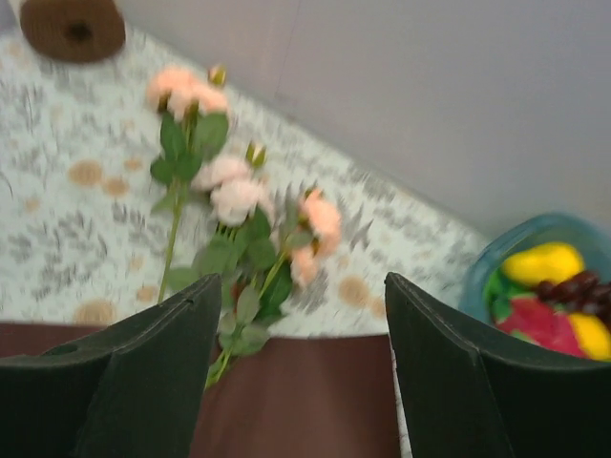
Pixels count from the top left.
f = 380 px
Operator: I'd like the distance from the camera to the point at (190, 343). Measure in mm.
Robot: The distance from the camera to the point at (190, 343) is 110 mm.
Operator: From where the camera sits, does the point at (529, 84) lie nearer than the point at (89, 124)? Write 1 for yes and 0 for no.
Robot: 1
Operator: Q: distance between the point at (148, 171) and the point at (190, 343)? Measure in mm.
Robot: The 3D distance between the point at (148, 171) and the point at (190, 343) comes to 416 mm.
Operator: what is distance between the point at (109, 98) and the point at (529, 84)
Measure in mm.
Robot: Taking depth into account, the point at (109, 98) and the point at (529, 84) are 522 mm apart.
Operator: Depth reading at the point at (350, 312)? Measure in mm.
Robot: Seen from the camera, the point at (350, 312) lies at a depth of 449 mm.
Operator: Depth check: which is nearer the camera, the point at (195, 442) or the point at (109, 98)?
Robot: Between the point at (109, 98) and the point at (195, 442), the nearer to the camera turns out to be the point at (195, 442).
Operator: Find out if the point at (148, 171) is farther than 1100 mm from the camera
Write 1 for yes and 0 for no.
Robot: 0
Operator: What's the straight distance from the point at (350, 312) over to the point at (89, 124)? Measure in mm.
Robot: The straight-line distance between the point at (350, 312) and the point at (89, 124) is 414 mm.
